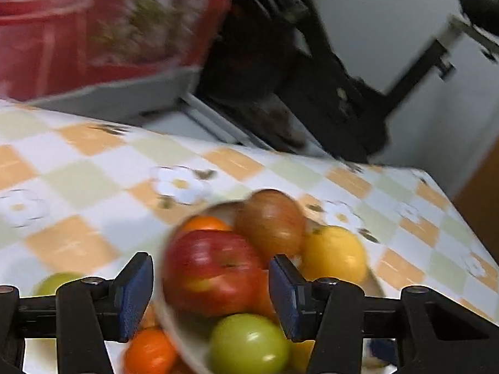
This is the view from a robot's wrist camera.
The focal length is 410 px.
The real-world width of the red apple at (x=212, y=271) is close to 2.2 inches.
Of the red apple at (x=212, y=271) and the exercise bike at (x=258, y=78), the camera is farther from the exercise bike.
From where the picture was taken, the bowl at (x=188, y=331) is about 9.1 inches away.
